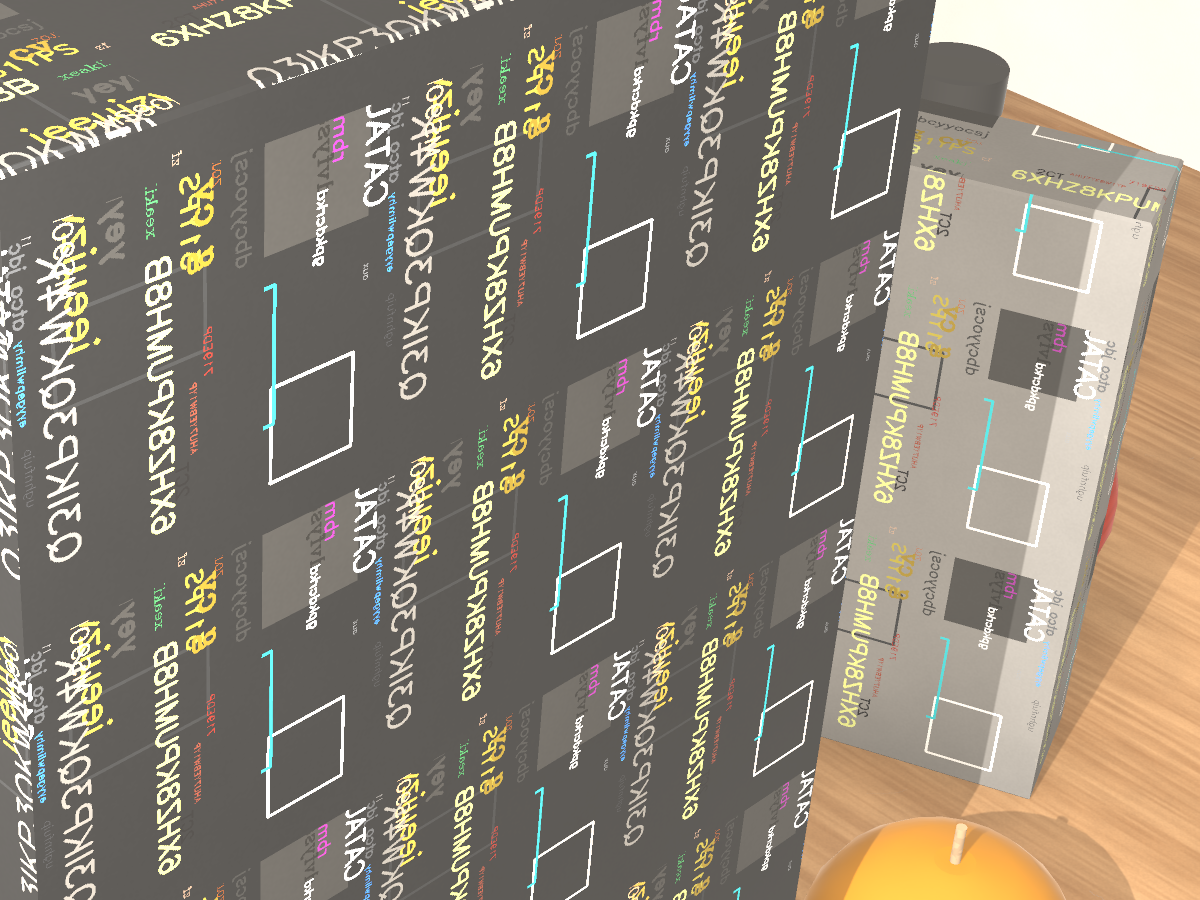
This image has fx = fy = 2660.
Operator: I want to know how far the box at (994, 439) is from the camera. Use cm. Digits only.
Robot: 66.5
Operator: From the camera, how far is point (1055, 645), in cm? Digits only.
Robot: 68.9
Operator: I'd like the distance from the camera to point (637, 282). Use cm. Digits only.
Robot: 41.7
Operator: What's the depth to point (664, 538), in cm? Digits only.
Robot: 45.6
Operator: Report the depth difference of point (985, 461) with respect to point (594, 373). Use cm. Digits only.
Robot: 25.0
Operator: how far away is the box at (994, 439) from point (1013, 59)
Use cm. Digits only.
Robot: 60.3
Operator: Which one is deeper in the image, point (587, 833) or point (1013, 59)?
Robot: point (1013, 59)
